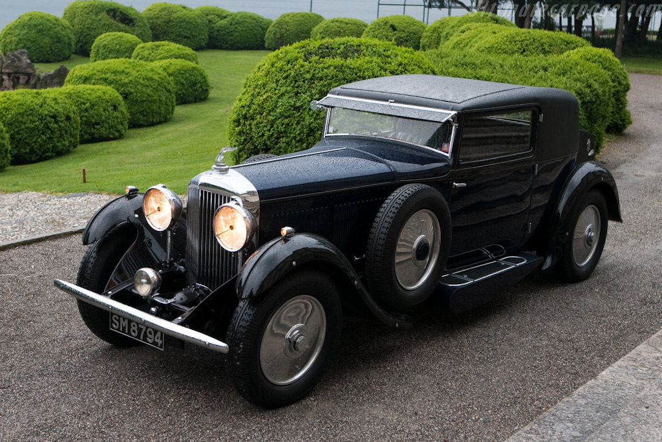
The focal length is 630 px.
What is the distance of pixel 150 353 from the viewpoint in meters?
4.22

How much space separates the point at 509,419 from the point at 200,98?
17.2 meters

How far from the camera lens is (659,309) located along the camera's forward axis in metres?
5.08

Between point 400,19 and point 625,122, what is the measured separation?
54.6 ft

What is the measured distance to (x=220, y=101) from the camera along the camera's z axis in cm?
1906

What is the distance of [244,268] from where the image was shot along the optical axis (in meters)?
3.40

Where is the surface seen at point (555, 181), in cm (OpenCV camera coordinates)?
(191, -33, 537)

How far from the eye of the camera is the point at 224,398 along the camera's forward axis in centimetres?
367

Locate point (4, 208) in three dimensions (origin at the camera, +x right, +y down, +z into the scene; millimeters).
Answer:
(-4055, -152, 7852)

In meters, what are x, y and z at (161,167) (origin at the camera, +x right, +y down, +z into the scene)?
(-2.87, -0.90, 10.76)

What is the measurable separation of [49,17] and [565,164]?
24.9 metres

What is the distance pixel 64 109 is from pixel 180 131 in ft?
9.49

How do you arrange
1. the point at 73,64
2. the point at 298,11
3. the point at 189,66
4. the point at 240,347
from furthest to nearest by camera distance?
the point at 298,11 > the point at 73,64 > the point at 189,66 > the point at 240,347

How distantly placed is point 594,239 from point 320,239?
315 centimetres

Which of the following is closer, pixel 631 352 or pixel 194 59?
pixel 631 352

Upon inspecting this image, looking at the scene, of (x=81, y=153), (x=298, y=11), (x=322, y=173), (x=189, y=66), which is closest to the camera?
(x=322, y=173)

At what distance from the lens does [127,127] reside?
1480 centimetres

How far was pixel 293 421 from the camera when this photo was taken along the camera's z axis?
3.47m

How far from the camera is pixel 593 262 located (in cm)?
571

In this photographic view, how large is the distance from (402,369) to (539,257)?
179 centimetres

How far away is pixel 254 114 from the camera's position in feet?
26.5

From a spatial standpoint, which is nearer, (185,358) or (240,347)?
(240,347)

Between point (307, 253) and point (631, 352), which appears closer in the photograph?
point (307, 253)
